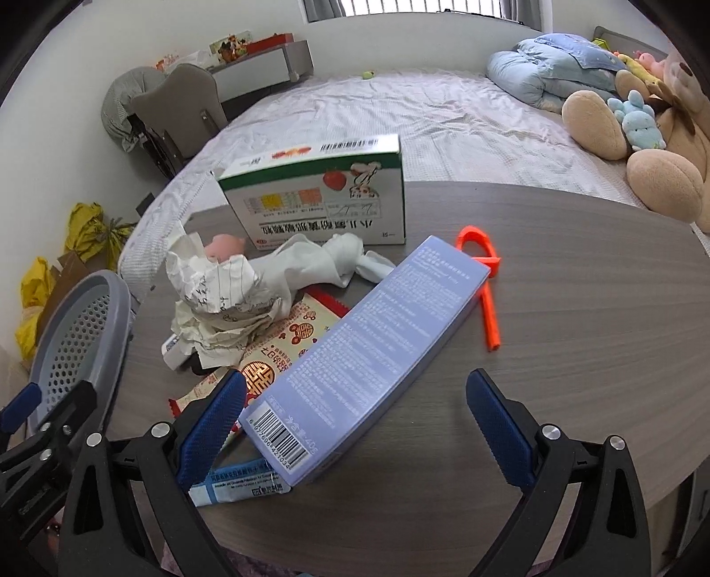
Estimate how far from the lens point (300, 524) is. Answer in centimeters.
10.8 centimeters.
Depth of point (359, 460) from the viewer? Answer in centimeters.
12.6 centimeters.
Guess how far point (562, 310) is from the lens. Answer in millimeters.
151 millimeters.
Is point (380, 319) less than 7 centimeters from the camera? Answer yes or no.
No.
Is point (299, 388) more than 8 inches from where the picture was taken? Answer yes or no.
No.
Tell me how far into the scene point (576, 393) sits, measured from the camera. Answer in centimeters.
12.0 centimeters.
